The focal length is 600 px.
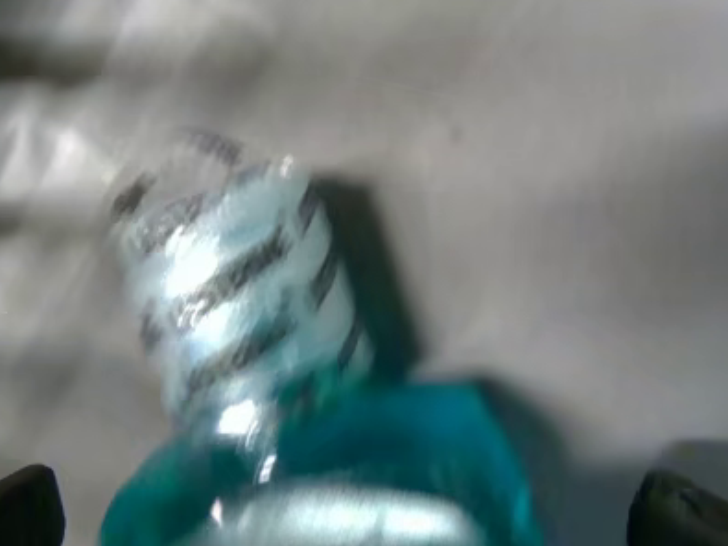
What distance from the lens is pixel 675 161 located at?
0.324 feet

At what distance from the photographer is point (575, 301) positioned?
0.105 metres

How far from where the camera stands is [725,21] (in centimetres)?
9.4

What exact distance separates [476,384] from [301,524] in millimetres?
45

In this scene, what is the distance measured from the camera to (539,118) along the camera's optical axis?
10.1 centimetres

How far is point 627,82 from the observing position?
0.098m

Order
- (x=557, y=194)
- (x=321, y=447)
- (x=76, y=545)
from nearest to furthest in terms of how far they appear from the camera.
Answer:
(x=321, y=447), (x=557, y=194), (x=76, y=545)

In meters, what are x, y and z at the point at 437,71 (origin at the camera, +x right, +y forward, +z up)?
(0.012, 0.101, 0.034)

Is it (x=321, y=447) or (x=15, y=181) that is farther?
(x=15, y=181)

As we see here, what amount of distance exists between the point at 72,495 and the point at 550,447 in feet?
0.332

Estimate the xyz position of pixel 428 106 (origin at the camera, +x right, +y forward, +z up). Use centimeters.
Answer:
(1.1, 10.3, 2.8)

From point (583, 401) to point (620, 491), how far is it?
0.019 metres

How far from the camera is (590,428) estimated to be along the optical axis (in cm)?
10.9

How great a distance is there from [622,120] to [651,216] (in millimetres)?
17

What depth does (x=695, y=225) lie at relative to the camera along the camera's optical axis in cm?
10.0

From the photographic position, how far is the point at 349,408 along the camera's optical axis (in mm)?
86

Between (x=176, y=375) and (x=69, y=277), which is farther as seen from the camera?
(x=69, y=277)
